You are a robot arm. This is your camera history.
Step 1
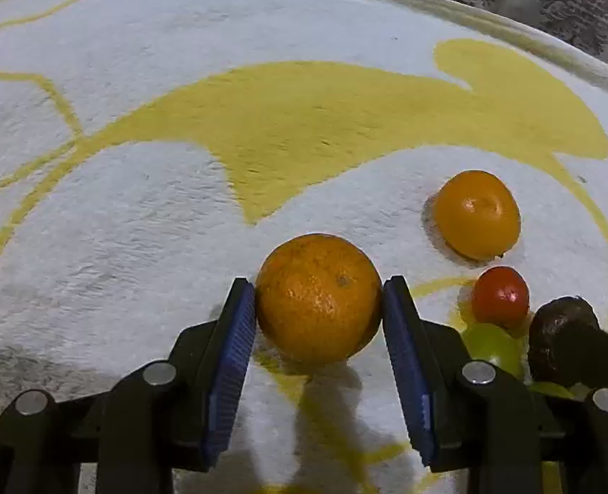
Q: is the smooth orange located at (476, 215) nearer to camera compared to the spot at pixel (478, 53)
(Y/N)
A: Y
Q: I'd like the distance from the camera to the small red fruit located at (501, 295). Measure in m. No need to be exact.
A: 0.16
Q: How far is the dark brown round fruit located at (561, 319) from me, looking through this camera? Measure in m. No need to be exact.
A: 0.15
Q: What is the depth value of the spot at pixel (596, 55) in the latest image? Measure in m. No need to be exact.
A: 0.40
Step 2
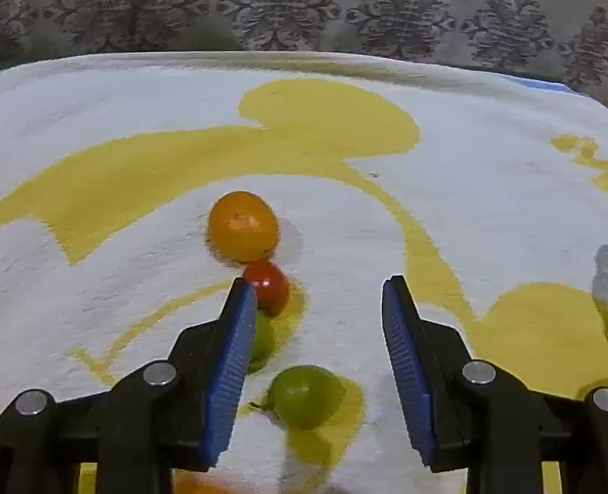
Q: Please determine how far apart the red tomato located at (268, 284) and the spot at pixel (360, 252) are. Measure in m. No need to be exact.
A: 0.07
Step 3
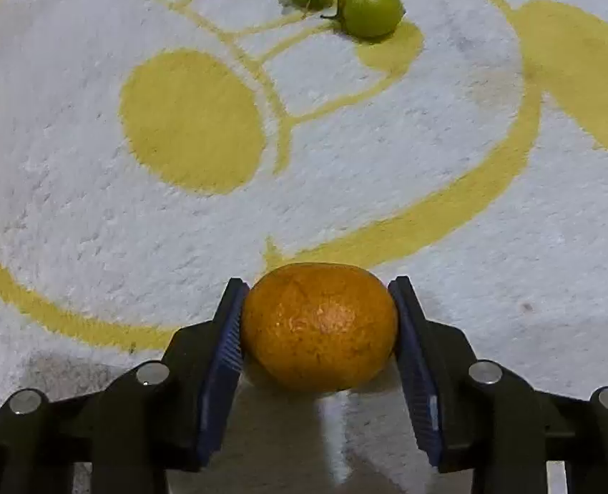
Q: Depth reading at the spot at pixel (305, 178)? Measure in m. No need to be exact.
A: 0.15
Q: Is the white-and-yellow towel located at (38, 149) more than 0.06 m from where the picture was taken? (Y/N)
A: Y
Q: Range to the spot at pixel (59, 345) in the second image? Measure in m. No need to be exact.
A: 0.19
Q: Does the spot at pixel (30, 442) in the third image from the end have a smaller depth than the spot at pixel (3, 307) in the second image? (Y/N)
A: Y
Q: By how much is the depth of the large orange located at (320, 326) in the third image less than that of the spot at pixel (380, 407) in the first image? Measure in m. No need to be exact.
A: 0.05
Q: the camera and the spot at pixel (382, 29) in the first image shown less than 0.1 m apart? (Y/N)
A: N
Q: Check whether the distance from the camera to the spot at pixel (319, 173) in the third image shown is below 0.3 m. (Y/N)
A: Y
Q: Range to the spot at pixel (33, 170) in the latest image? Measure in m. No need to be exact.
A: 0.14
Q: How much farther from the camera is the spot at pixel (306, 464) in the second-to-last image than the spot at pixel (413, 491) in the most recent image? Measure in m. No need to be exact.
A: 0.06
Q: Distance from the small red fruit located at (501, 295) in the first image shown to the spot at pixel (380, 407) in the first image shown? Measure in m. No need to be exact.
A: 0.06
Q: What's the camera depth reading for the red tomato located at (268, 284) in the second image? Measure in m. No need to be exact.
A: 0.21
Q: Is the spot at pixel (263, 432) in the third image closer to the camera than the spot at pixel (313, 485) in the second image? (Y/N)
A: Y
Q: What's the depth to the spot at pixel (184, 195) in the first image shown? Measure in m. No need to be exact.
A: 0.17
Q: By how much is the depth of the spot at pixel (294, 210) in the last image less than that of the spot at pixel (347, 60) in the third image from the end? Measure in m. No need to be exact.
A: 0.10
